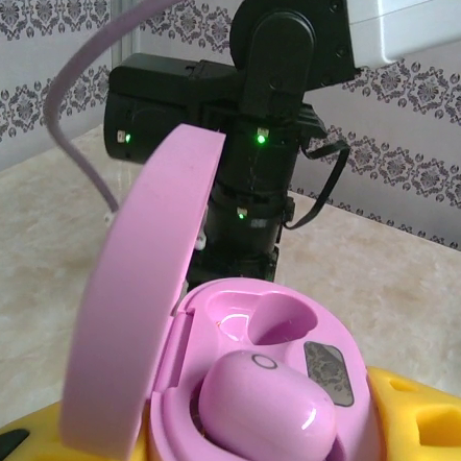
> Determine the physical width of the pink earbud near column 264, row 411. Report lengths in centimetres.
Approximately 1.5 cm
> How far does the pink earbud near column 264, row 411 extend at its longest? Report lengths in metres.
Approximately 0.022 m
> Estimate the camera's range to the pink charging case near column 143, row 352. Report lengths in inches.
Approximately 2.1 in
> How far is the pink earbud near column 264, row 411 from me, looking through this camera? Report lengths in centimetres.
Approximately 5.9 cm
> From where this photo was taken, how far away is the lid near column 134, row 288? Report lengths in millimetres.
Approximately 54 mm
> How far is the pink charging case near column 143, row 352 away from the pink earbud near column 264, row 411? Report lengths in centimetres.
Approximately 2.0 cm
